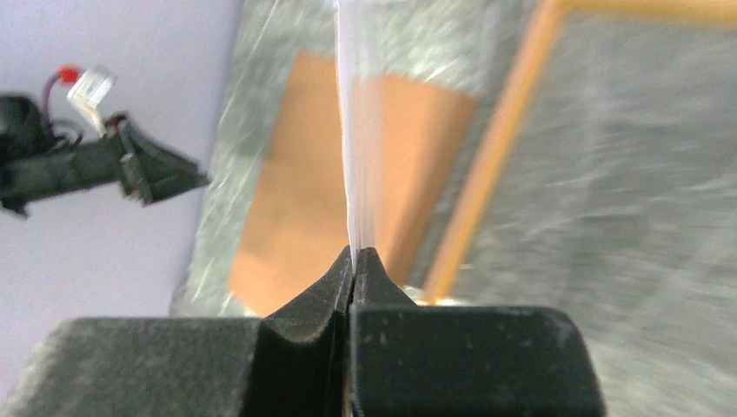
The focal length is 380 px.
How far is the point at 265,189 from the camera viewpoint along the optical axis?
598mm

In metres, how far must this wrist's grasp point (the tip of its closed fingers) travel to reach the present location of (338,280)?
0.05

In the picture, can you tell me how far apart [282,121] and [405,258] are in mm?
296

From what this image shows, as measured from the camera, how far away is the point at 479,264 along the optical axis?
40.0cm

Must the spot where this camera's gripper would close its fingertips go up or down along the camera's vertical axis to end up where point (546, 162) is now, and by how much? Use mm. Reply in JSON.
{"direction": "up", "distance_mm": 61}

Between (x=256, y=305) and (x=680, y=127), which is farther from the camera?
(x=256, y=305)

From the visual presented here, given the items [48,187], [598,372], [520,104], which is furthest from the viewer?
[48,187]

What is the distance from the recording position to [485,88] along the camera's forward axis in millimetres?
403

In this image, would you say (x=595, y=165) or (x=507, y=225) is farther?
(x=507, y=225)

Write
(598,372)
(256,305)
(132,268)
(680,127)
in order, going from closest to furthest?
(680,127) < (598,372) < (256,305) < (132,268)

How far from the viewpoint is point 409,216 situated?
0.45 metres

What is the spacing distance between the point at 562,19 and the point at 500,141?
0.420 feet

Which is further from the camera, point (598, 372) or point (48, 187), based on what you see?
point (48, 187)

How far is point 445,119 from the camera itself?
42.5cm

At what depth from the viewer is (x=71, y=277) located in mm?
582

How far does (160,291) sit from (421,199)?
56.2cm

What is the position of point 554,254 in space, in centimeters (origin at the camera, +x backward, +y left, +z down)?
(-35.8, -17.1, 4.6)

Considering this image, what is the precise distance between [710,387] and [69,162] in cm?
66.0

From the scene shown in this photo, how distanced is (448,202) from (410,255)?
0.08 m

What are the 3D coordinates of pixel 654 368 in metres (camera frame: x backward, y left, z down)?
(-0.310, -0.233, 0.135)

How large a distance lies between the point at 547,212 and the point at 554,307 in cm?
9.0

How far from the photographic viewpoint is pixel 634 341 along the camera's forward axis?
0.32 metres

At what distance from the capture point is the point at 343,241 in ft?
1.65

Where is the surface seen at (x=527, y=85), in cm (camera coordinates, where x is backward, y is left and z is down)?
(-37.7, -15.3, -12.2)

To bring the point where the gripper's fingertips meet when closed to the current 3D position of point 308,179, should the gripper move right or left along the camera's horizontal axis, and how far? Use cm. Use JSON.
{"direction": "left", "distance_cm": 8.9}

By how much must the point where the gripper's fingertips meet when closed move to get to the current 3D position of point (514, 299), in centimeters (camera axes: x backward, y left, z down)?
(-22.8, -14.6, 7.4)

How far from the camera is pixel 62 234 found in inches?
21.91
